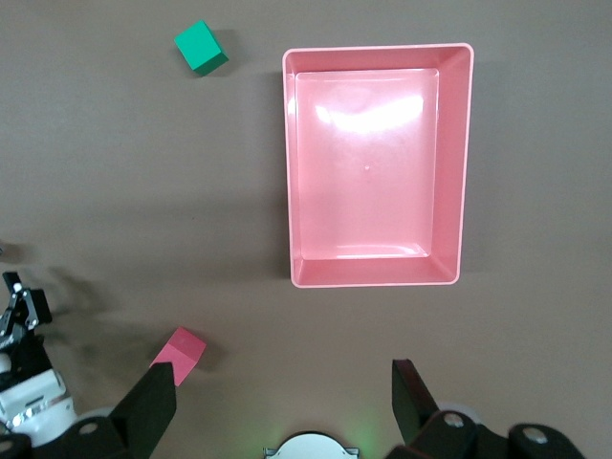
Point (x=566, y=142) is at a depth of 57.5 cm.
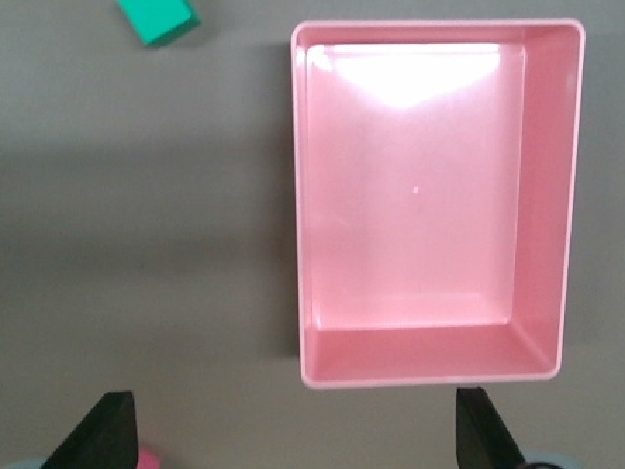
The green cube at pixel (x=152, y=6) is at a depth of 46.5 cm.
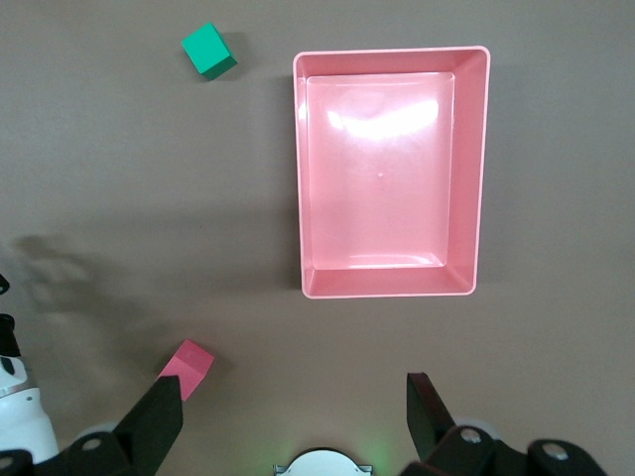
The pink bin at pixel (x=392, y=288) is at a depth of 55.4 cm.
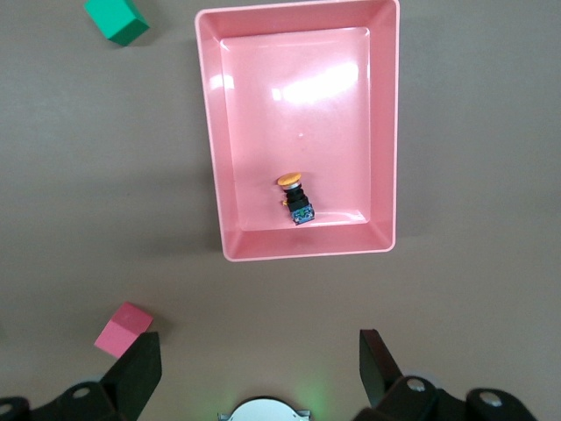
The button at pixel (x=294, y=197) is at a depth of 52.9 cm.
